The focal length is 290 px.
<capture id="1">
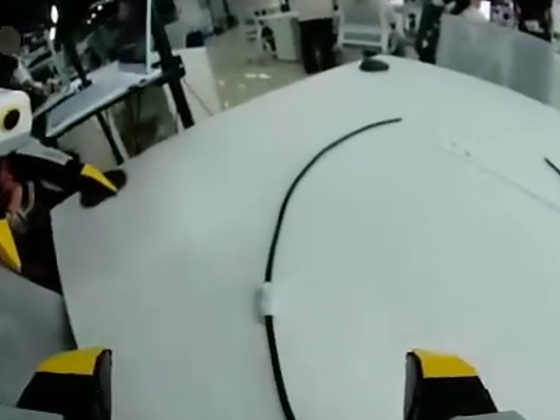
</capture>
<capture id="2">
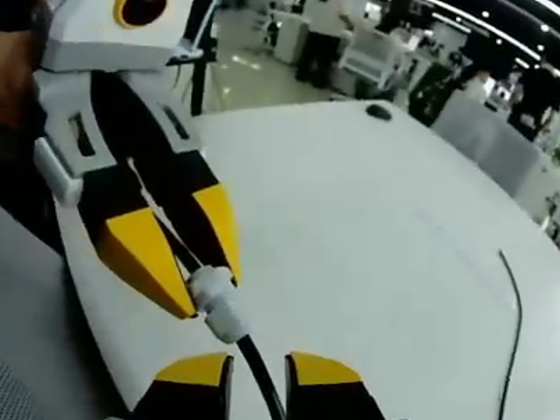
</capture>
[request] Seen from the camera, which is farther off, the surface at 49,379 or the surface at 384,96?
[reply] the surface at 384,96
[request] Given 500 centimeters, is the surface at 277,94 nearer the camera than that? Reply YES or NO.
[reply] YES
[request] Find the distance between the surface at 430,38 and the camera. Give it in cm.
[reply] approx. 443.0 centimeters
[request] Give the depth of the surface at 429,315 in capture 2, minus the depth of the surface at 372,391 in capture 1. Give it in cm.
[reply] 18.3 centimeters
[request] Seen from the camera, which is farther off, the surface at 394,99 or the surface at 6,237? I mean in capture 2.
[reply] the surface at 394,99
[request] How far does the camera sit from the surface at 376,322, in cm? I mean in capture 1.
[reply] approx. 24.2 centimeters
